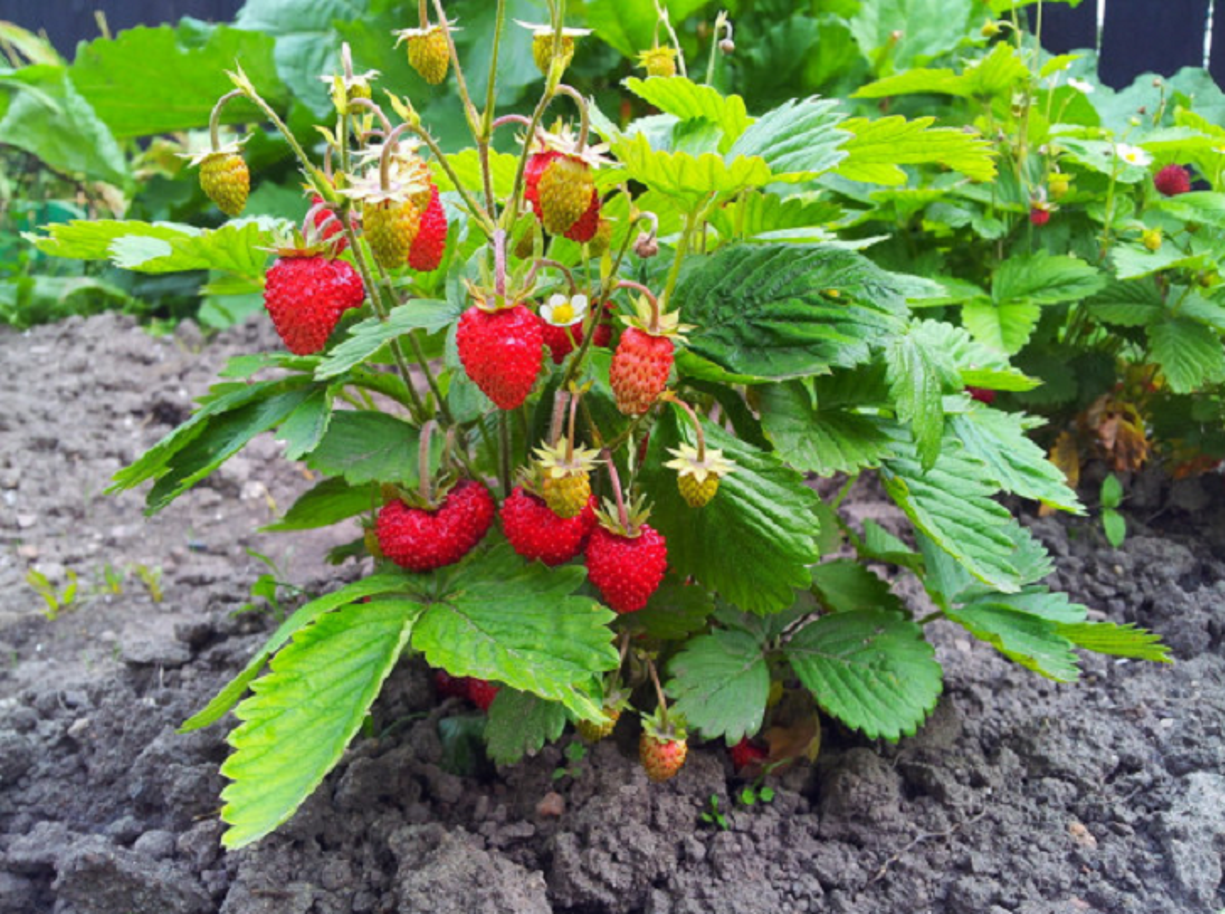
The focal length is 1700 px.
What is the true length of the red strawberry at [436, 528], not its size in pixels in mm? Tell me briefly.

around 21 mm

Tell me the distance from the camera to the green leaf at [307, 714]. In mm, please. Tell me briefly.

About 260 mm from the camera.

Depth of the red strawberry at [436, 528] from the viewer in mm? Tell me briefly.

Close to 286 mm.

